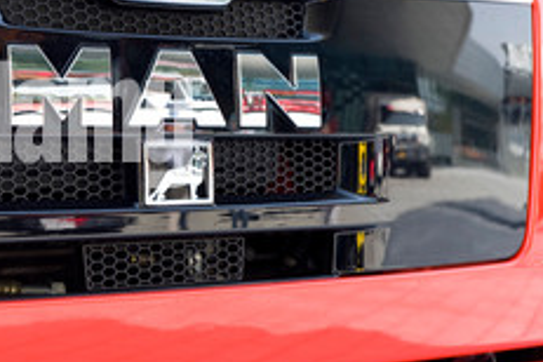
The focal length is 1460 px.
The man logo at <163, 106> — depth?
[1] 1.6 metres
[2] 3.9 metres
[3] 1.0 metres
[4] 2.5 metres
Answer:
4
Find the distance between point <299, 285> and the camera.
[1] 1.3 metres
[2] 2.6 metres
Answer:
2
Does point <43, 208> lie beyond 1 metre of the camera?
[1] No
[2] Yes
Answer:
2
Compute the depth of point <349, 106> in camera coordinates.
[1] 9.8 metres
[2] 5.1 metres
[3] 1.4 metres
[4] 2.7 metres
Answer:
4
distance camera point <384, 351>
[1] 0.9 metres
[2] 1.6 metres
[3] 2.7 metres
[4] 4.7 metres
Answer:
3
